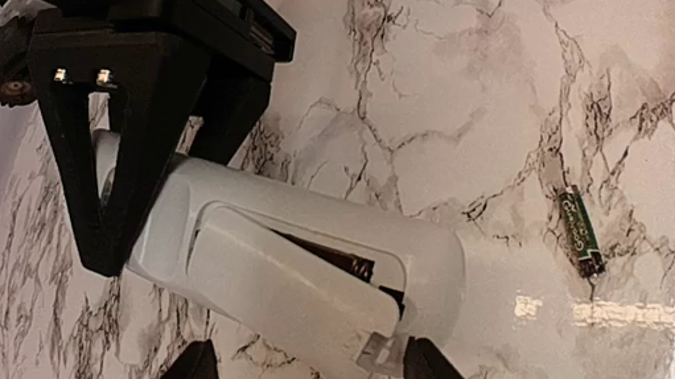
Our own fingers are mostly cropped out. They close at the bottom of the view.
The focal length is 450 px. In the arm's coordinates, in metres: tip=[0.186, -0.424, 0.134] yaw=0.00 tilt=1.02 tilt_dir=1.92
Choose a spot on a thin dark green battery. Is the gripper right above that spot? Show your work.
Thin dark green battery: at (580, 230)
Going straight down, the gripper lands at: (336, 361)
Gap right in the picture ≈ 0.074 m
Gap up in the picture ≈ 0.043 m
Picture right, in the arm's axes = (cos(yaw), sin(yaw)) = (cos(0.00), sin(0.00)) = (1.000, 0.000)
Picture up, in the arm's axes = (-sin(yaw), cos(yaw)) = (0.000, 1.000)
Move = gap right × picture right + gap up × picture up = 0.074 × (1.000, 0.000) + 0.043 × (0.000, 1.000) = (0.074, 0.043) m
New position = tip + move = (0.186, -0.424) + (0.074, 0.043) = (0.260, -0.381) m
Distance to move = √(0.074² + 0.043²) = 0.086 m
Lined up (within 0.02 m)? 0.086 ≥ 0.02, so no
